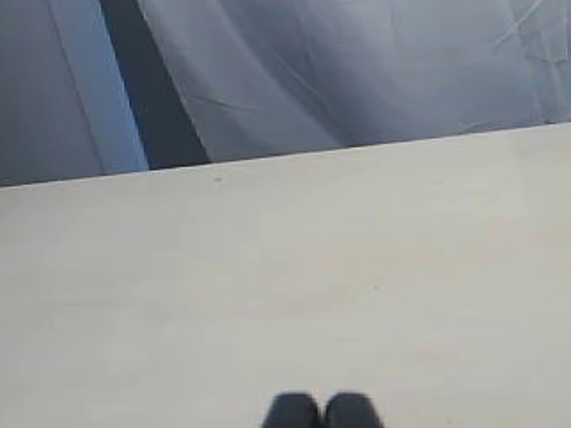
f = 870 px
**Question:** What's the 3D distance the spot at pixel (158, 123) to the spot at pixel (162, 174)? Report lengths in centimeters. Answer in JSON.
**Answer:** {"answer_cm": 35.2}

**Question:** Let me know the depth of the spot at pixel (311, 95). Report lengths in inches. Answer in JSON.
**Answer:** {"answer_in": 37.8}

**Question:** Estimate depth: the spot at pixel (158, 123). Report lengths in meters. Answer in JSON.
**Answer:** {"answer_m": 1.068}

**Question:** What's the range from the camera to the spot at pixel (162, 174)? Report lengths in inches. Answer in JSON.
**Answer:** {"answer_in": 28.7}

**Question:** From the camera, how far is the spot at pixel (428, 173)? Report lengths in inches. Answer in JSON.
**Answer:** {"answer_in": 25.2}

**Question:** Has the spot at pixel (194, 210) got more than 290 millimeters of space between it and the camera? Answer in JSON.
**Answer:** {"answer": true}

